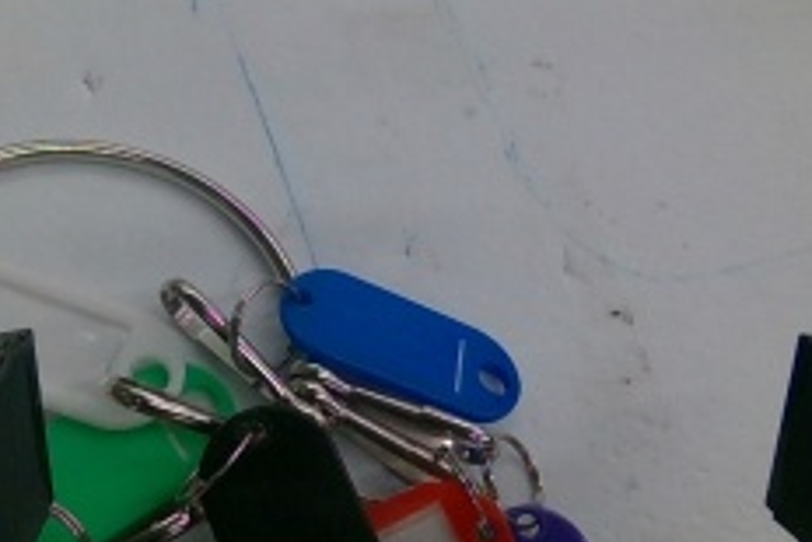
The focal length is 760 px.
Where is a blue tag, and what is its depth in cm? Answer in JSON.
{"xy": [400, 347], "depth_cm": 13.8}
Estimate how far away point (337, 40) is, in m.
0.17
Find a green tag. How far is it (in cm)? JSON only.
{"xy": [124, 470], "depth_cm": 12.2}
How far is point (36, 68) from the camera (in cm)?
15.6
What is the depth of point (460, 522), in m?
0.12
